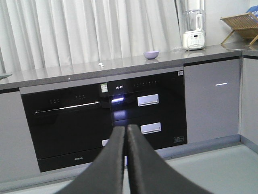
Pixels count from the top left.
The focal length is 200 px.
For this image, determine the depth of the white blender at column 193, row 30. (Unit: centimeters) 187.4 cm
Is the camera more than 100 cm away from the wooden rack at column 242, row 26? yes
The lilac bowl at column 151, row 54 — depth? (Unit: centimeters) 160.4 cm
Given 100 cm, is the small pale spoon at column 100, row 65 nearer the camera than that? no
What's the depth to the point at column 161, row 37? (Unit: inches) 80.9 in
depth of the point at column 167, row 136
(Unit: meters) 1.627 m
